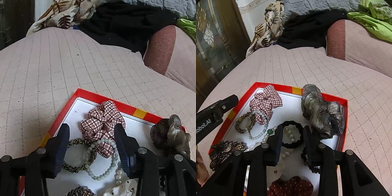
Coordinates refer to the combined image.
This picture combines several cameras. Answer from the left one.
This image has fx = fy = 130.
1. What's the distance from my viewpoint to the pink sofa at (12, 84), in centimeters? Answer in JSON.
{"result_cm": 26}
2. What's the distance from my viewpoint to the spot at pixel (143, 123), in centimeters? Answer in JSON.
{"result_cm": 25}
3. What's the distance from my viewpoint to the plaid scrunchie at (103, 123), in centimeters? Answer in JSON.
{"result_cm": 21}
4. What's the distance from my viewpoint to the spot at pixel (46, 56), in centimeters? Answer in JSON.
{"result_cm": 37}
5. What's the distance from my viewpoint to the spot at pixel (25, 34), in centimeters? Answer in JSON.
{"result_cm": 76}
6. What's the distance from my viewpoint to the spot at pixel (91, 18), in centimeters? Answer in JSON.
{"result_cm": 53}
